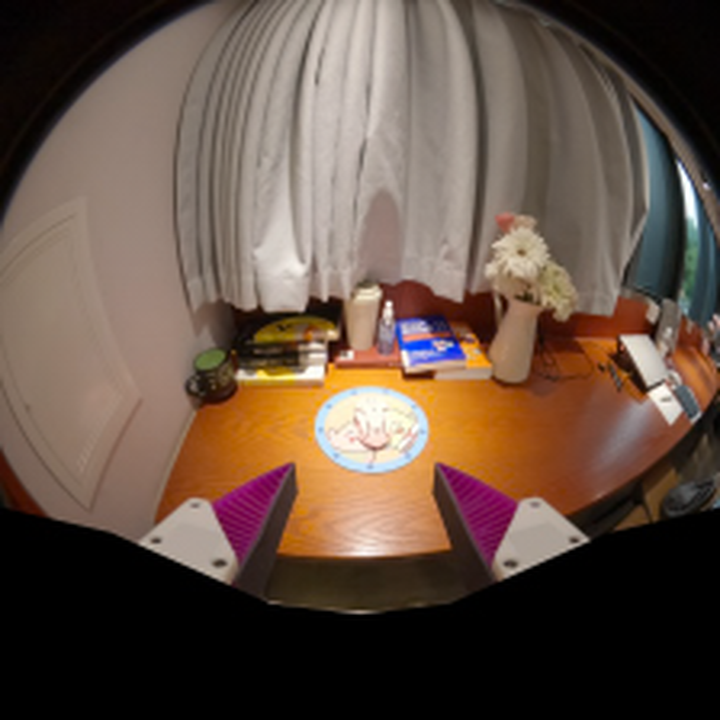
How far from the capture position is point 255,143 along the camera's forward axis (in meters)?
0.36

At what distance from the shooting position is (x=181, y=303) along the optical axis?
500 millimetres

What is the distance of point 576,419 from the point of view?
0.52 m

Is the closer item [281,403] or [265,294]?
[265,294]

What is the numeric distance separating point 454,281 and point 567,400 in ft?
1.41

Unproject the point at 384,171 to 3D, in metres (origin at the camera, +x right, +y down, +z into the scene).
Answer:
(0.044, -0.352, 0.443)

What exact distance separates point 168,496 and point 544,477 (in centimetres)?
70.5

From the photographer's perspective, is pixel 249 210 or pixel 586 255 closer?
pixel 249 210

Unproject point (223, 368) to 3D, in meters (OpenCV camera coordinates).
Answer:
(-0.295, 0.019, 0.555)

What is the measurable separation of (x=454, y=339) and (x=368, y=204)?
0.39 m

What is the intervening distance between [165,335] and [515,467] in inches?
28.16

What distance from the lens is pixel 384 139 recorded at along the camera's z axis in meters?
0.40

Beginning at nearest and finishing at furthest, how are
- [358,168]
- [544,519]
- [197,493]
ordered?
[544,519], [197,493], [358,168]

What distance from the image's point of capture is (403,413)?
1.860 feet

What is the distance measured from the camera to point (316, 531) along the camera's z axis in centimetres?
36.5

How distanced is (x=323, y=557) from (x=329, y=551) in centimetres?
1.5

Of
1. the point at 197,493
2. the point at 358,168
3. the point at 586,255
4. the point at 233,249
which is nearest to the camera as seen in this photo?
the point at 197,493

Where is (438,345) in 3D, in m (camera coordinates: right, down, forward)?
(0.190, -0.033, 0.668)

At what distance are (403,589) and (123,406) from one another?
43.33 inches

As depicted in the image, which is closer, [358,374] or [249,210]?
[249,210]

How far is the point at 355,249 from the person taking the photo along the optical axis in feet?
1.73

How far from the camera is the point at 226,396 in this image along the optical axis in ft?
1.98

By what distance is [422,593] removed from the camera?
0.78 metres
